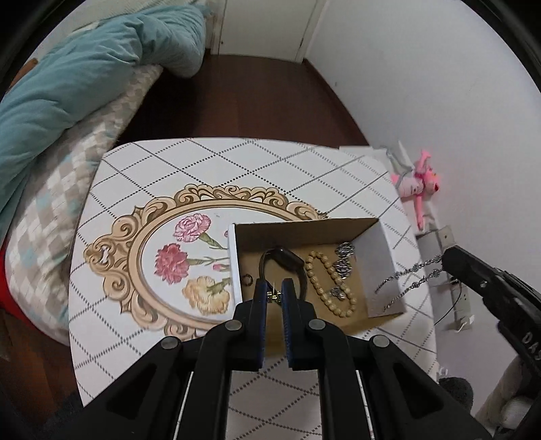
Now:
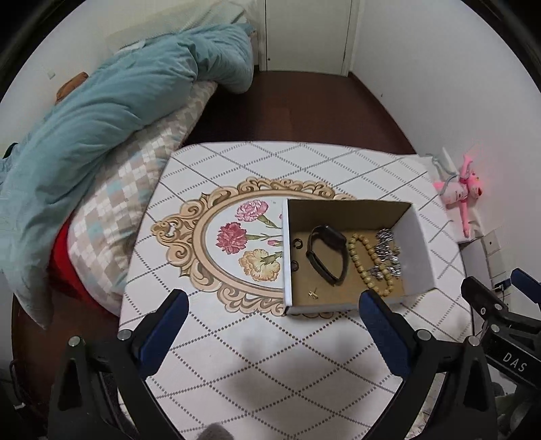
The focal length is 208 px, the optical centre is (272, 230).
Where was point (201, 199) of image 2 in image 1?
[134, 214]
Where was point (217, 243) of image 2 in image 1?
[156, 270]
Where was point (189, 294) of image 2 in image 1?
[135, 334]
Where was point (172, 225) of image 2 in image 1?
[105, 249]
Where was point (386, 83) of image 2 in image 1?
[342, 73]
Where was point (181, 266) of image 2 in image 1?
[120, 301]
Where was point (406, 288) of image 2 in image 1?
[370, 307]
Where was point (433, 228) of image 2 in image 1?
[395, 236]
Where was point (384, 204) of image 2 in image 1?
[348, 222]
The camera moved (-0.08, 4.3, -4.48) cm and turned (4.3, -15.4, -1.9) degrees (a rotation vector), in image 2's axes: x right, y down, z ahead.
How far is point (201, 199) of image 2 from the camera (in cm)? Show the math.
In image 1: (134, 214)
Lens distortion: too large to triangulate
Depth ≈ 31.9 cm
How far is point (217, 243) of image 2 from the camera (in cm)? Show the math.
In image 1: (156, 270)
Lens distortion: too large to triangulate
Depth ≈ 28.2 cm
